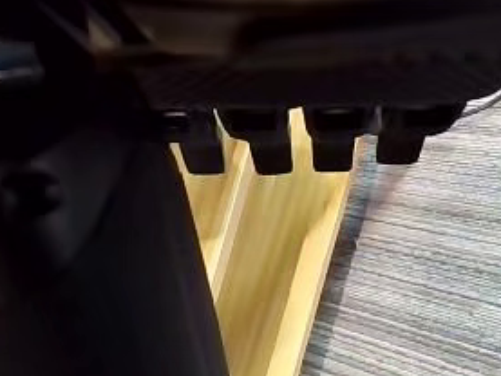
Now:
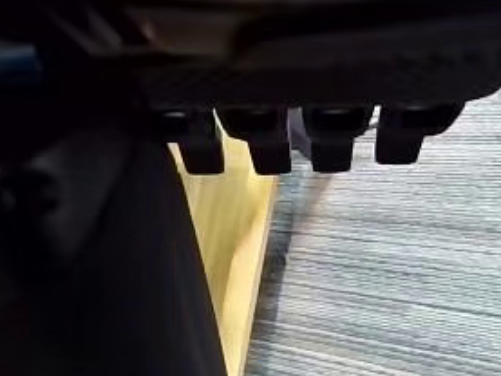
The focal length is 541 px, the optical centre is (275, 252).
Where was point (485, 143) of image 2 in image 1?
out of view
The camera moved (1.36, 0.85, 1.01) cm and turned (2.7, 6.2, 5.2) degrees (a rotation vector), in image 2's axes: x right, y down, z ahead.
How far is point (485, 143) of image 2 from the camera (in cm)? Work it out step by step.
In image 1: out of view, so can't triangulate
Depth ≈ 58.0 cm
